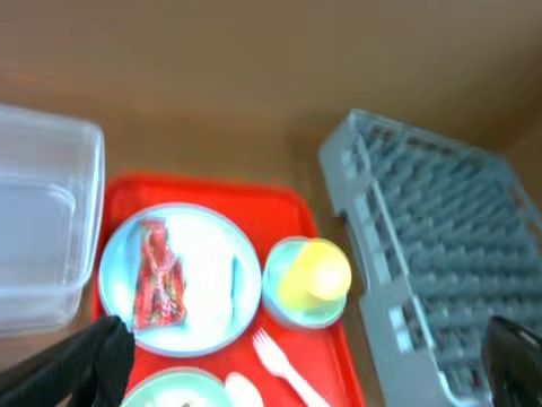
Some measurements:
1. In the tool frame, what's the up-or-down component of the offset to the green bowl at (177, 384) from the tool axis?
23.7 cm down
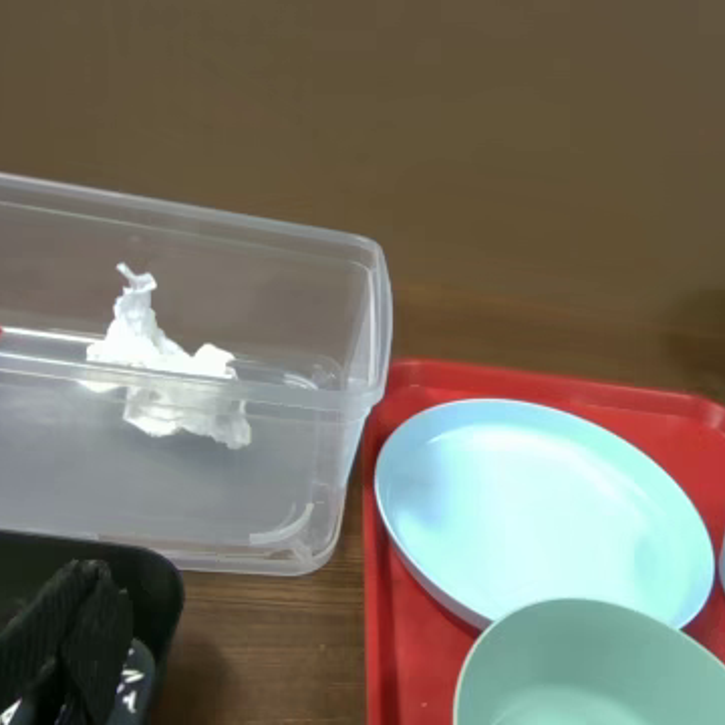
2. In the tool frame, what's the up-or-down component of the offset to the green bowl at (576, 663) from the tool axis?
15.6 cm down
